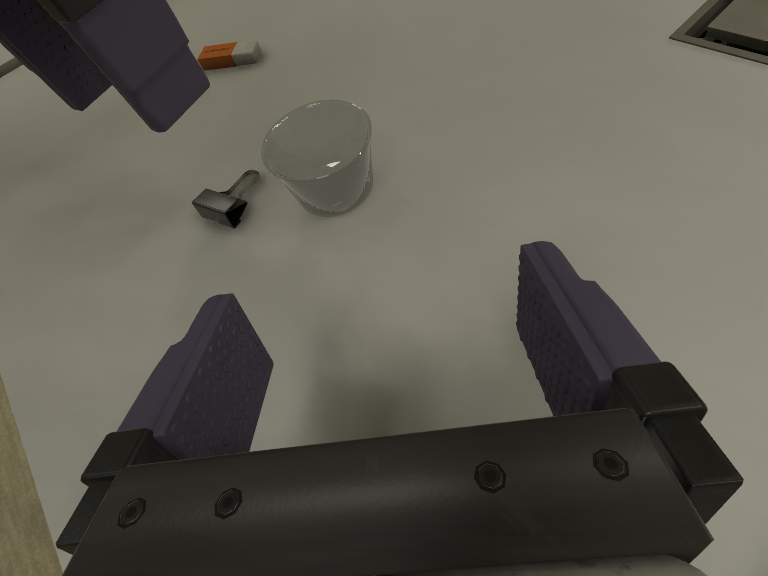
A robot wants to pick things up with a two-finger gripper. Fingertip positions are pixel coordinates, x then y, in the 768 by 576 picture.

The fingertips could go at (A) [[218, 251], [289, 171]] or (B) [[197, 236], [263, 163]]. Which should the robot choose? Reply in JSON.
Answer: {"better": "B", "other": "slips"}

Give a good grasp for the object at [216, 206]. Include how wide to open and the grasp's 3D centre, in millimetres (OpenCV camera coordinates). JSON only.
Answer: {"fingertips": [[189, 193], [271, 216]], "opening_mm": 81, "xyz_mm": [-116, -62, 274]}

